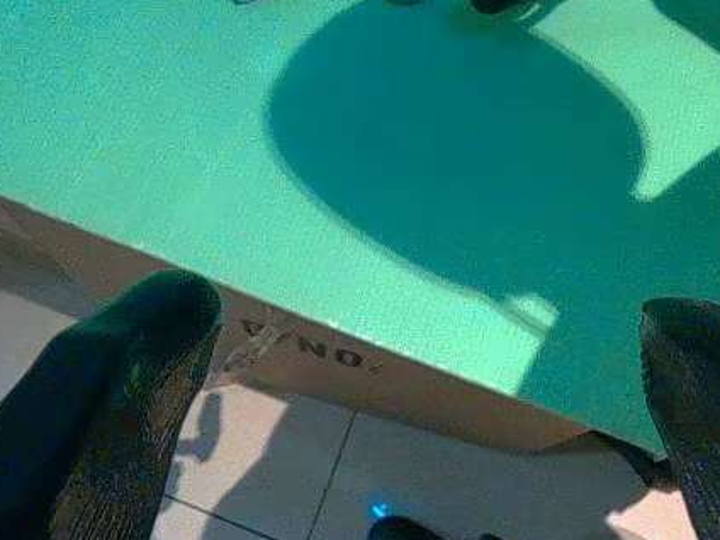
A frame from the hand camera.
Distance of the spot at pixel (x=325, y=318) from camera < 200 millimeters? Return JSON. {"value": false}
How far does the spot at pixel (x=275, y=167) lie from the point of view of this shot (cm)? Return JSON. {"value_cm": 30.4}
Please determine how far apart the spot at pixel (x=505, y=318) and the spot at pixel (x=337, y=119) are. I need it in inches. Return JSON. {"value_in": 4.5}
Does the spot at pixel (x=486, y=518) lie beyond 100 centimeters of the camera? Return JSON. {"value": false}
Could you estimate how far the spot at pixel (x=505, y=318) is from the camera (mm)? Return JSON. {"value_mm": 290}
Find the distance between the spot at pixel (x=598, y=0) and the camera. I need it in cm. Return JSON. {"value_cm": 35.0}
